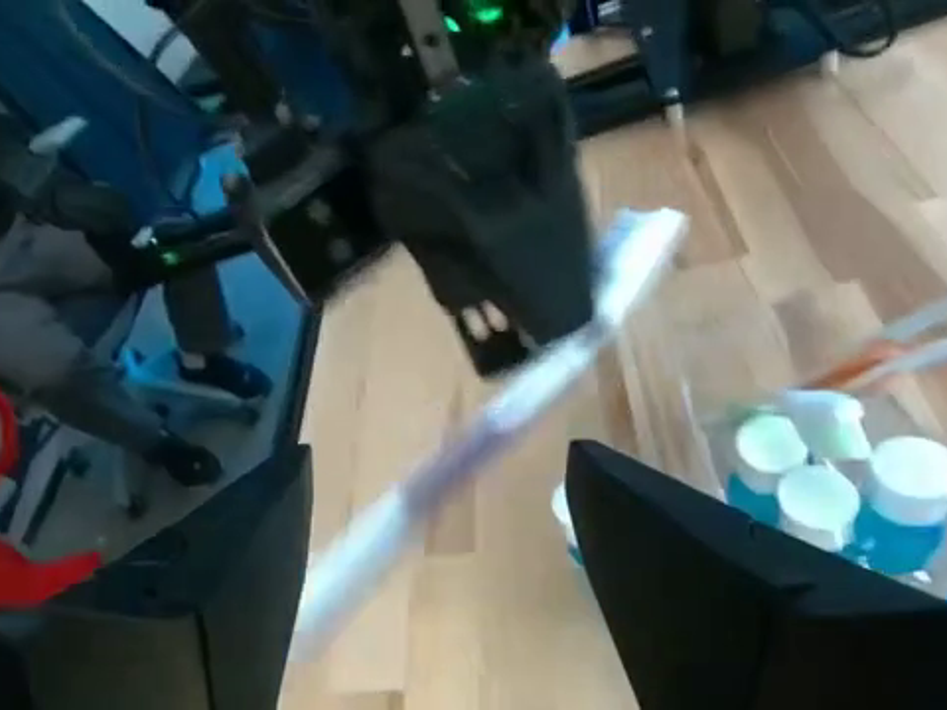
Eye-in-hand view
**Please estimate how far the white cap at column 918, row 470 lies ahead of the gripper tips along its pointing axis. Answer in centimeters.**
7.8 cm.

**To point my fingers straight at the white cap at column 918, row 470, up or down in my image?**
Down.

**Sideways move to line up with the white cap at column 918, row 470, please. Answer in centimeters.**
15.6 cm right.

